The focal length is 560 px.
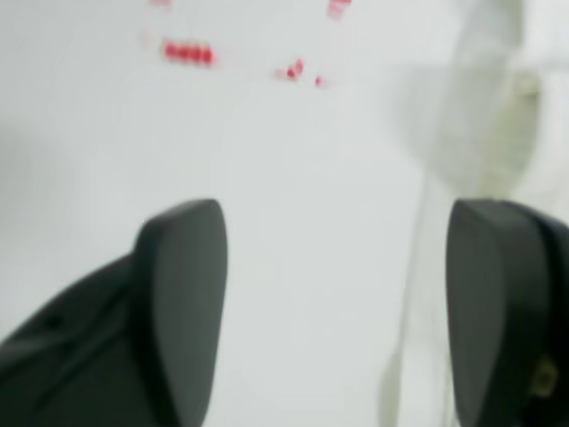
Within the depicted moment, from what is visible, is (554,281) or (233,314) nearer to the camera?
(554,281)

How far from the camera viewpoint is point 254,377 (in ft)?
0.698

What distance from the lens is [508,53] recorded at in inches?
8.64

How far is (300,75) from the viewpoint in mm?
231

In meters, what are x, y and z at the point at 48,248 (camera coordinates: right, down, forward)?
(-0.093, 0.015, 0.233)

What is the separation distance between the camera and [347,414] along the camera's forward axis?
8.08 inches

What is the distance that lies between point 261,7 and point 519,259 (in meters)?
0.188

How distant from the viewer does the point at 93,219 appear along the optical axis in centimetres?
23.3

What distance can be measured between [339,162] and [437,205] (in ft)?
0.139

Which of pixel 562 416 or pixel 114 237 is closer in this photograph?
pixel 562 416

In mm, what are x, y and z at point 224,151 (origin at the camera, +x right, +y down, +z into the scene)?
(-23, -24, 230)

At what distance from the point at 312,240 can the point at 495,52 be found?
10.5 centimetres

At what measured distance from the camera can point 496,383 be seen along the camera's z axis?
8.0 cm

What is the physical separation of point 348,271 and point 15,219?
0.444ft

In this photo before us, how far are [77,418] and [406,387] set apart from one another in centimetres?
15.3

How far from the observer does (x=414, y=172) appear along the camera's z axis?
0.217 meters

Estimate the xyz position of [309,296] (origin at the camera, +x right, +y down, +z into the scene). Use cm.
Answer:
(1.0, 3.3, 21.5)

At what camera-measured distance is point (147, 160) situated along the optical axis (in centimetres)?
23.4

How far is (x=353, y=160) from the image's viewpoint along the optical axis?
0.222m

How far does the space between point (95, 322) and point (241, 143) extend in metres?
0.154

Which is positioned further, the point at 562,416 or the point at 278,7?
the point at 278,7
